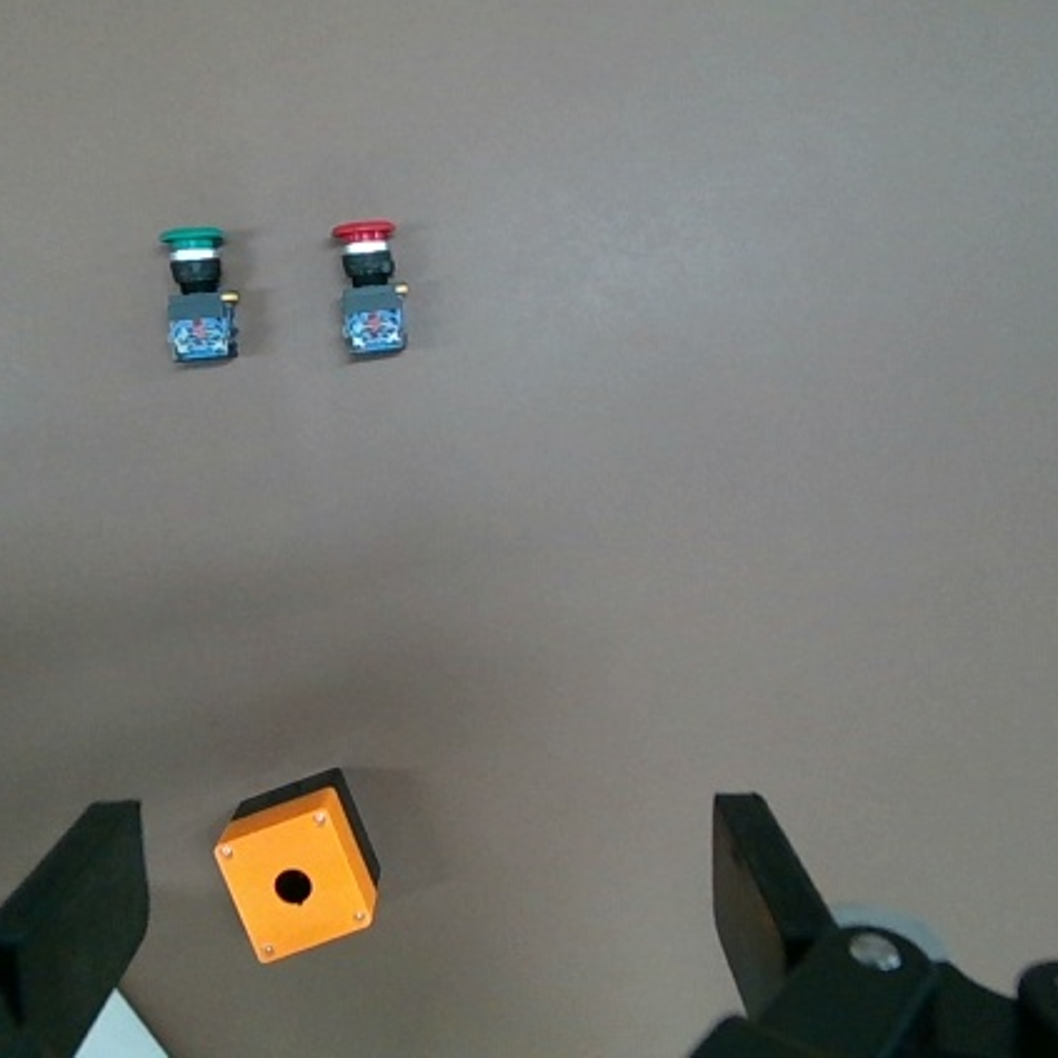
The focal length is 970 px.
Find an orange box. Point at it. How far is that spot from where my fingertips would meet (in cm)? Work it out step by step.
Where the fingertips would meet: at (430, 814), depth ~ 16.4 cm
Orange box: at (296, 859), depth ~ 57.6 cm
Forward = object depth - fingertip depth = 57.6 - 16.4 = 41.2 cm
Right of the fingertips ~ -10.7 cm
Down from the fingertips ~ 17.8 cm
Distance = sqrt(forward**2 + right**2 + down**2) = sqrt(41.2**2 + (-10.7)**2 + 17.8**2) = 46.1 cm
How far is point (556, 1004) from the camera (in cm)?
65.0
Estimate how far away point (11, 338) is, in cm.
60.6
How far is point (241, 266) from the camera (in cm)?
60.3
